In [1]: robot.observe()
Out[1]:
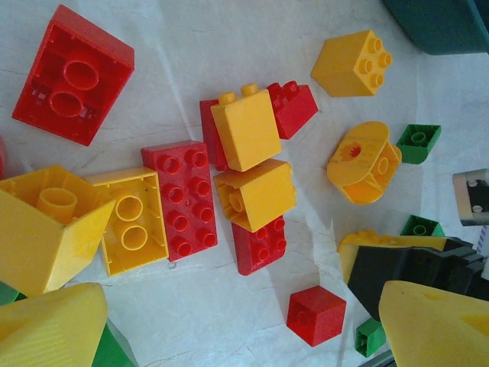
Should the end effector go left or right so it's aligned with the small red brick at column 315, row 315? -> Right
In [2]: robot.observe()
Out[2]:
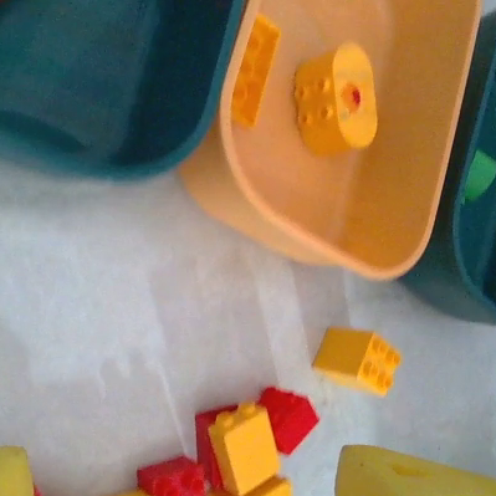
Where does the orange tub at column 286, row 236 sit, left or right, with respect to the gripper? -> Right
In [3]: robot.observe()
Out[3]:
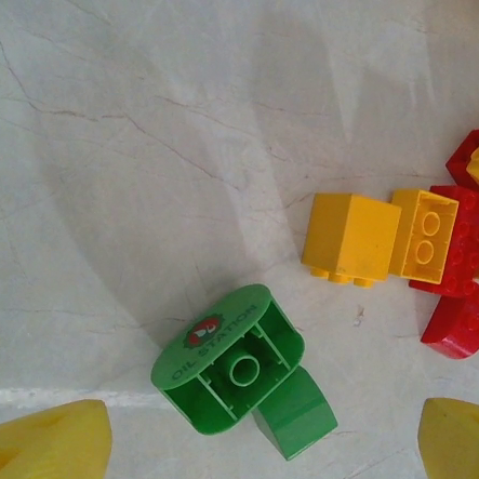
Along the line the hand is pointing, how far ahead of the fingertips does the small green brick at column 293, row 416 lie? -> 0.084 meters
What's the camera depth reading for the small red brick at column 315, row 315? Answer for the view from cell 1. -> 0.240 meters
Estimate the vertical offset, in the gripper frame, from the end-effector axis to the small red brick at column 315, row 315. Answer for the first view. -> Down 0.127 meters
